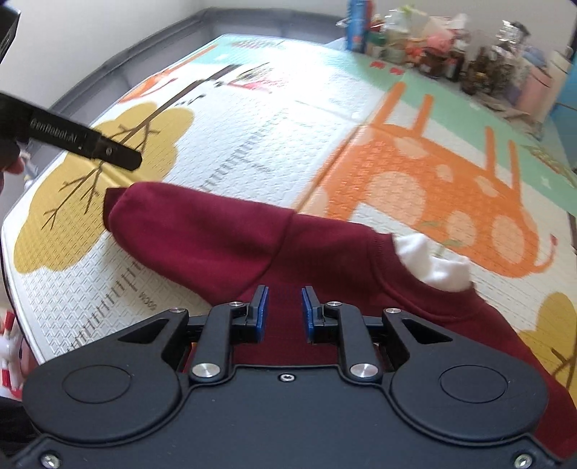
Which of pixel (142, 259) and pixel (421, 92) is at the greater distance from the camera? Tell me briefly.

Pixel (421, 92), by depth.

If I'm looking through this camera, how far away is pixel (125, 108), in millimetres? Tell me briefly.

About 526 mm.

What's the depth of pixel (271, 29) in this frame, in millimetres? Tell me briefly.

1368 mm.

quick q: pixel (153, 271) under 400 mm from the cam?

Yep

